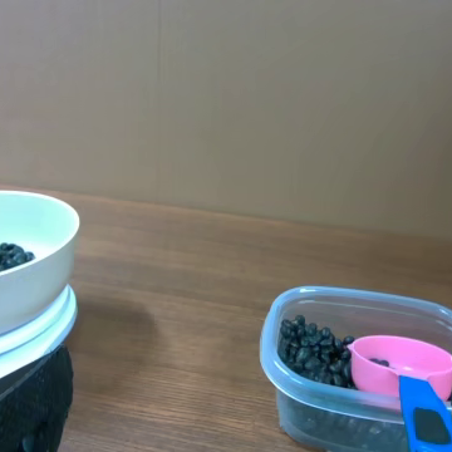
### To center the gripper on the pink scoop at (421, 362), go left or right?
A) left
B) right
B

### In this picture, how far from the camera is the pink scoop at (421, 362)?
A) 4.4 inches
B) 2.6 inches
C) 12.5 inches
D) 7.4 inches
C

